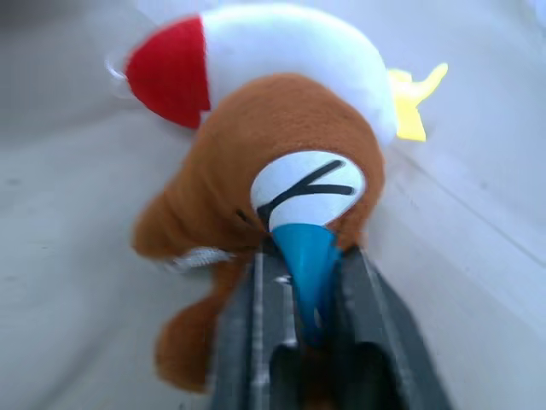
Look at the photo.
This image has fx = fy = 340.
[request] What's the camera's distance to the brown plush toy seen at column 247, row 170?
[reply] The camera is 8.3cm from the brown plush toy seen at column 247, row 170.
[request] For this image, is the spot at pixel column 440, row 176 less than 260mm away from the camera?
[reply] Yes
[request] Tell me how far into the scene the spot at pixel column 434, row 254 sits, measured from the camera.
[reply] About 14.7cm from the camera.
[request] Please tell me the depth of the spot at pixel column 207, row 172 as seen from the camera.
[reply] Roughly 9.1cm from the viewpoint.
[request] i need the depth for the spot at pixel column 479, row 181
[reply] Maybe 17.6cm.
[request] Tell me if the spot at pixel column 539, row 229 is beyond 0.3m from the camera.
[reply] No
